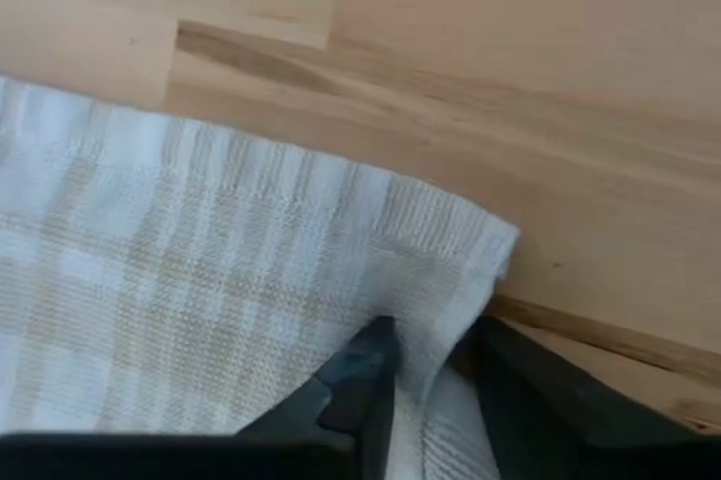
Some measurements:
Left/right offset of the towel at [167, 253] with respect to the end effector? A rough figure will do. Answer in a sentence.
That's 7 centimeters to the left.
